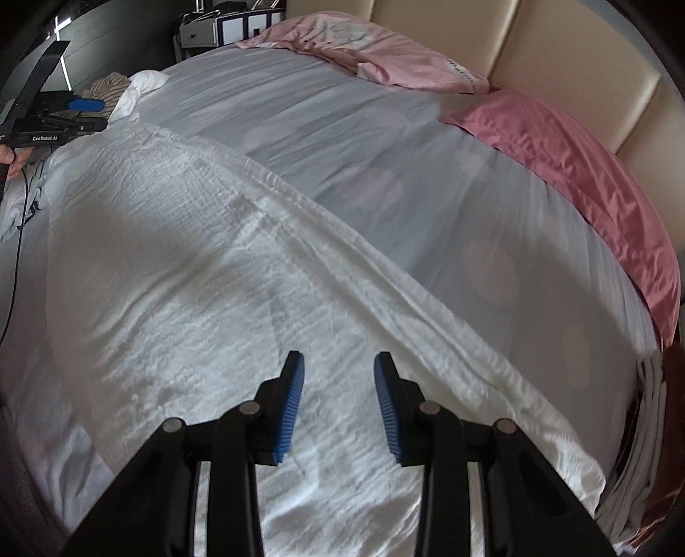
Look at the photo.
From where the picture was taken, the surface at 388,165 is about 28 centimetres away.
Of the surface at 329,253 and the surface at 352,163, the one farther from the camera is the surface at 352,163.
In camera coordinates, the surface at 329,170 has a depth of 26 centimetres.
